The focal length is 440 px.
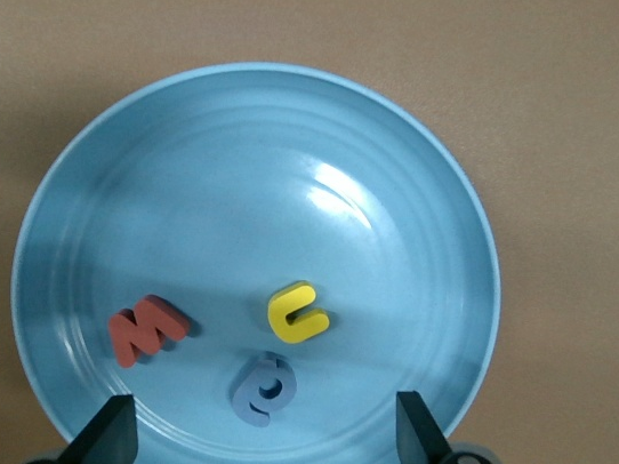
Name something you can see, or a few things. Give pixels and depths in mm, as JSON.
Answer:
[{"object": "yellow letter", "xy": [280, 317], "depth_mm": 192}, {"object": "red letter", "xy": [147, 329], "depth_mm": 190}, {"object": "blue plate", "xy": [408, 201], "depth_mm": 190}, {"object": "grey-blue letter", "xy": [262, 388], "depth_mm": 203}]

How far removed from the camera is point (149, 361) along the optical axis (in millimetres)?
198

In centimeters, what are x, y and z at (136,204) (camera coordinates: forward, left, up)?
(18.4, 7.3, 1.2)

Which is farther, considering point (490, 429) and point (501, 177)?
point (490, 429)

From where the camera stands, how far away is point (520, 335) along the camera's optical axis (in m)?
0.215

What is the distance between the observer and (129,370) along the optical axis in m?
0.197

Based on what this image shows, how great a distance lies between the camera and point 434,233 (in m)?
0.191

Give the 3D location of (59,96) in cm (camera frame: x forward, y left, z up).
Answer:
(18.0, 10.4, 5.6)

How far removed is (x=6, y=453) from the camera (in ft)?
0.675

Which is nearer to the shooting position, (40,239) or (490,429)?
(40,239)

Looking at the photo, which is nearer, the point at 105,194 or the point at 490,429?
the point at 105,194

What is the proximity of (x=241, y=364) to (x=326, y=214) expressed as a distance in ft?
0.260

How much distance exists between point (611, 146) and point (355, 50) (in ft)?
0.407

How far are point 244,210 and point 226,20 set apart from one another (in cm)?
7.9

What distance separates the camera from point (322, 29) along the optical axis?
0.604 ft

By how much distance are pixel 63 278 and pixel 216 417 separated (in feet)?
0.305

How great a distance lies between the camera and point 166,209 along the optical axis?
18.7 centimetres

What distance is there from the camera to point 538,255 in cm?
20.9
